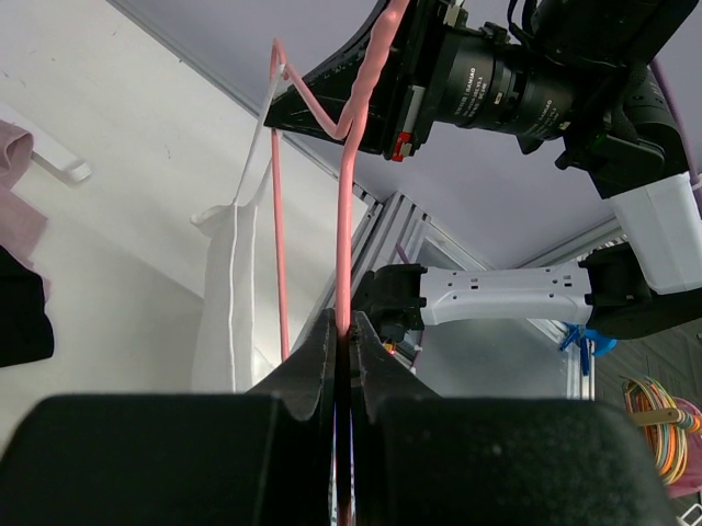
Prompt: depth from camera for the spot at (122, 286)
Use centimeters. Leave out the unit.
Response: 50.2

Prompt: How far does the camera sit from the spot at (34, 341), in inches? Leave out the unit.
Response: 16.5

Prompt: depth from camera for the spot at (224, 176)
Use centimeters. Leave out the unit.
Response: 64.6

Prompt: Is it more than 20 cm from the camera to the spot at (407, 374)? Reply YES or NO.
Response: NO

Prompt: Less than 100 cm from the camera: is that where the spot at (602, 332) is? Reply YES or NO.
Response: YES

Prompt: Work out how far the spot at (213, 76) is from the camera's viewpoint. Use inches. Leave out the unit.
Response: 28.9

